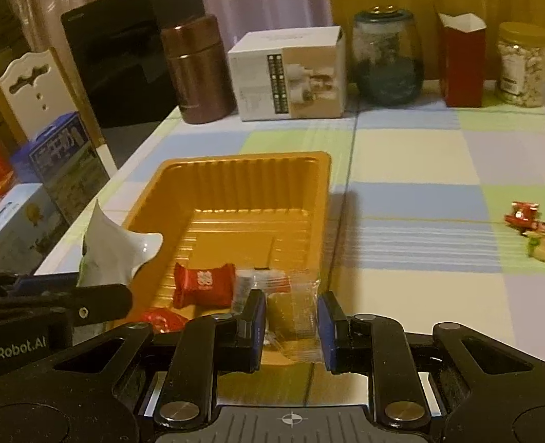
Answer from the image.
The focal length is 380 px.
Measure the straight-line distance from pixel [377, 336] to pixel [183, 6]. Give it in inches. 41.7 in
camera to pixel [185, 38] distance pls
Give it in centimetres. 61.9 cm
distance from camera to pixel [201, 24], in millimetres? 615 mm
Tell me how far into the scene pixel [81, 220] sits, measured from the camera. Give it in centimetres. 53.7 cm
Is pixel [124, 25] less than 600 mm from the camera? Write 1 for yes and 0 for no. 0
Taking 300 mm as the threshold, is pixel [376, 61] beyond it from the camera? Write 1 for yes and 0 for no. 1
